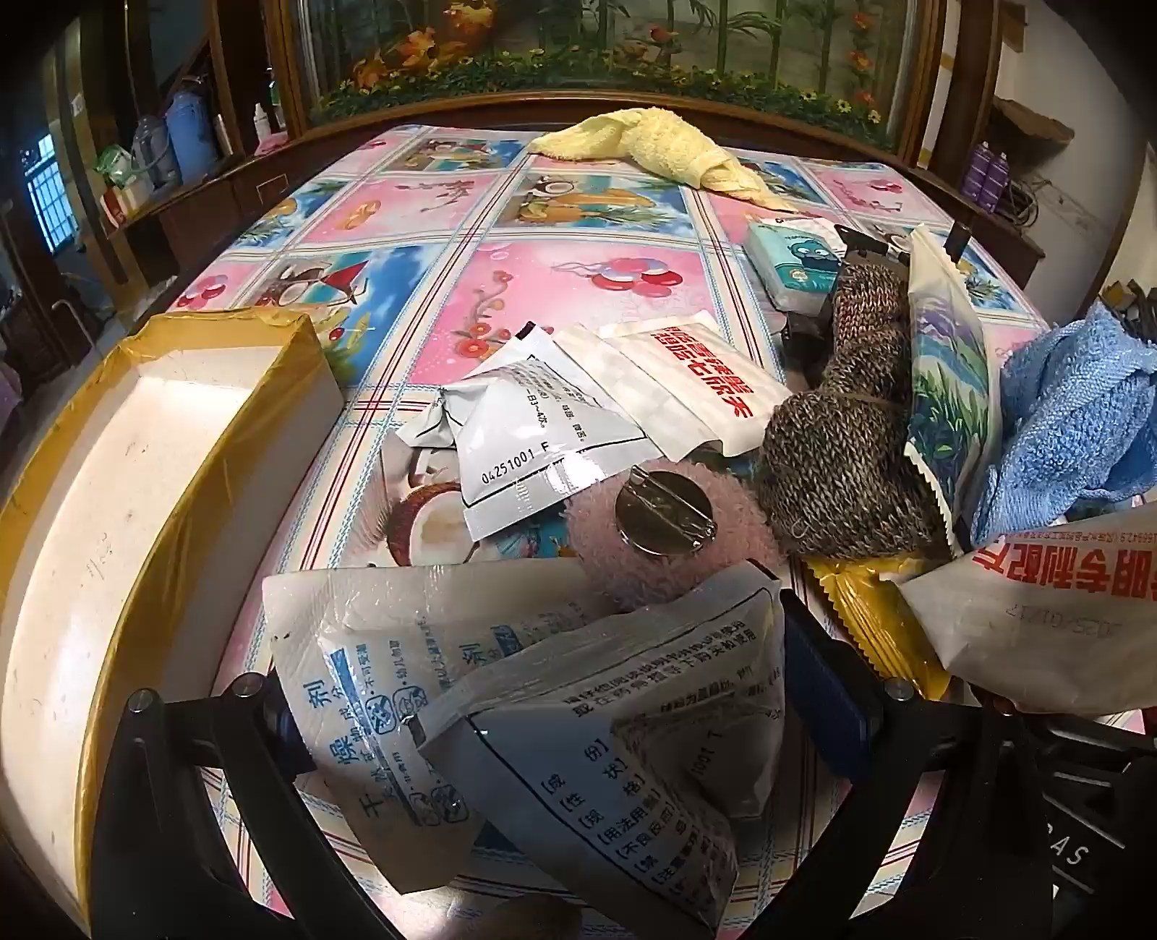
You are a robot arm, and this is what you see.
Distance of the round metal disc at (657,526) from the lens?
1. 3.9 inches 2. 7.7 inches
1
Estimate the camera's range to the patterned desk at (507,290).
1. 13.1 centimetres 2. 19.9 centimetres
2
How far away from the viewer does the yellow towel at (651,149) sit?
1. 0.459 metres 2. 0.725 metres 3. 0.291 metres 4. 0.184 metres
3
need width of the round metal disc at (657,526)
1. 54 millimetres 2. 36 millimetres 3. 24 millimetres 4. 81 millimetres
3
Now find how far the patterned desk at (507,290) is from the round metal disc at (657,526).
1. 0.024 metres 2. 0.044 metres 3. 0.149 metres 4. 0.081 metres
3
